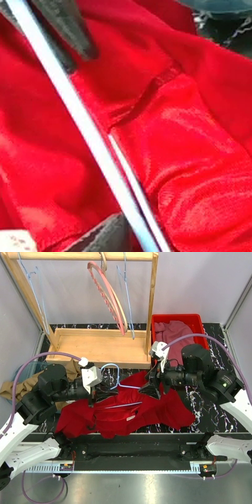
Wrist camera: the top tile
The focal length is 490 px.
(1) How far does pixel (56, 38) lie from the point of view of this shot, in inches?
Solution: It's roughly 7.3 in from the lens.
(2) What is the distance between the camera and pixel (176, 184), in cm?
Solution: Somewhere near 22.1 cm.
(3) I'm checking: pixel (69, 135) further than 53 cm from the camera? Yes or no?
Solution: no
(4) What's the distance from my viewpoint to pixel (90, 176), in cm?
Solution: About 24.5 cm.
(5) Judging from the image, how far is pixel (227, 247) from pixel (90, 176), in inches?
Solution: It's about 3.1 in.
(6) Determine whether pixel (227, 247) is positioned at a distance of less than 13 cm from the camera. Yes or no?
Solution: no
